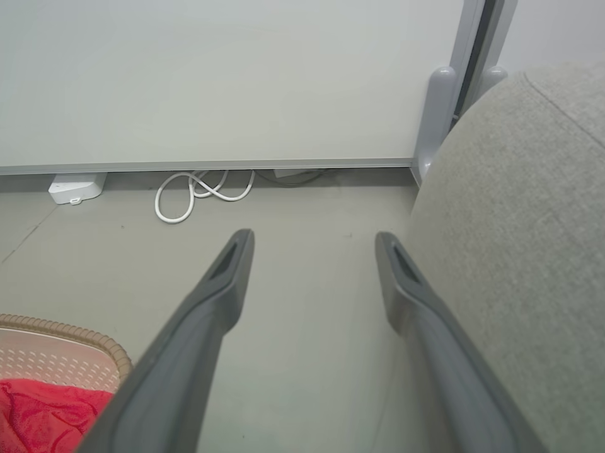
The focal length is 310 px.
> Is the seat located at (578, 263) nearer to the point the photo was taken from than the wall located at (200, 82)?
yes
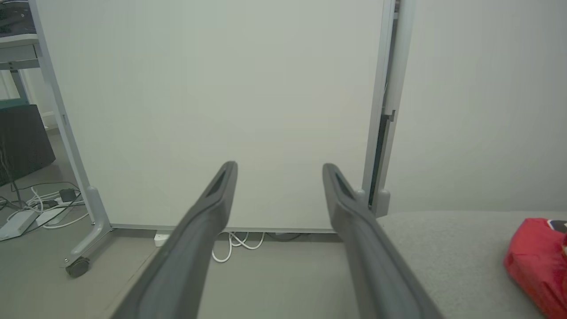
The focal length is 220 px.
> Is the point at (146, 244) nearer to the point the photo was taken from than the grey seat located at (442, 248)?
no
